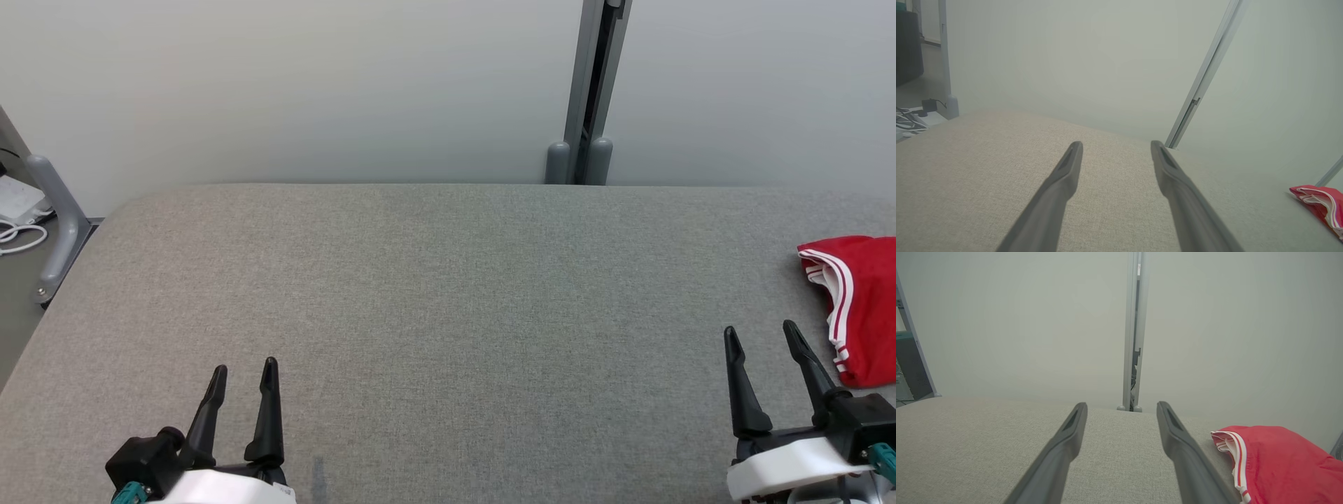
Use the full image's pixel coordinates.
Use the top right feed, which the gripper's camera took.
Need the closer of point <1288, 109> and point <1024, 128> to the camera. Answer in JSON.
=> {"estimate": "point <1024, 128>"}
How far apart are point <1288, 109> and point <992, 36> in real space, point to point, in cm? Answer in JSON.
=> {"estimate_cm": 126.3}
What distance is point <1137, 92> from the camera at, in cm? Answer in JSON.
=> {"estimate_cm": 72.4}
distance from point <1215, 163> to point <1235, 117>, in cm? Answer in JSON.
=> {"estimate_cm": 41.2}
